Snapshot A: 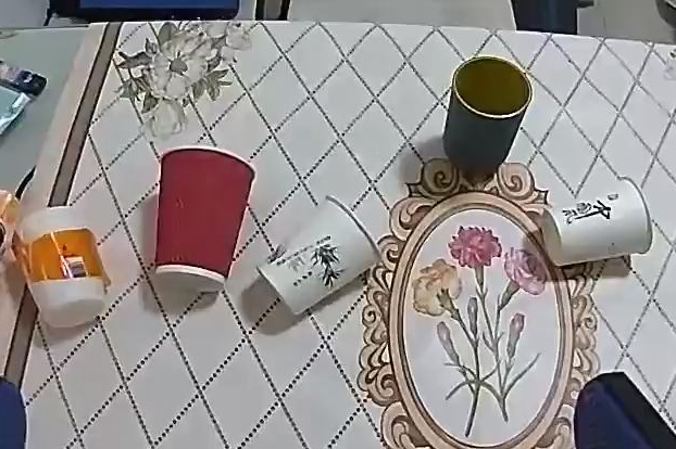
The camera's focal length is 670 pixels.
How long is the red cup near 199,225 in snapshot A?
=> About 0.117 m
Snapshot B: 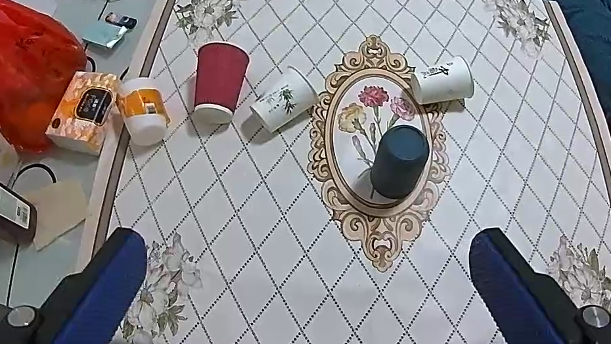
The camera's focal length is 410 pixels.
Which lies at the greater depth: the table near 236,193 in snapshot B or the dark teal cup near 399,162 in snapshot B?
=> The table
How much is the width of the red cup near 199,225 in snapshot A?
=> About 0.072 m
